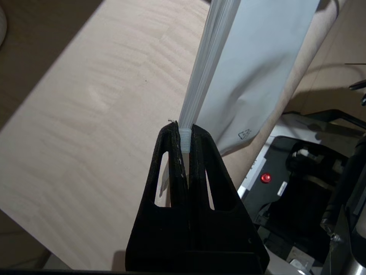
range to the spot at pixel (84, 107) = 0.219 meters.
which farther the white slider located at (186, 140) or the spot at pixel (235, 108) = The spot at pixel (235, 108).
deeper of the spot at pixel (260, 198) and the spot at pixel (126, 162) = The spot at pixel (260, 198).
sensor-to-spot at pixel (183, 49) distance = 0.232 meters.
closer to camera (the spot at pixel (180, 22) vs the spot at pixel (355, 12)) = The spot at pixel (180, 22).
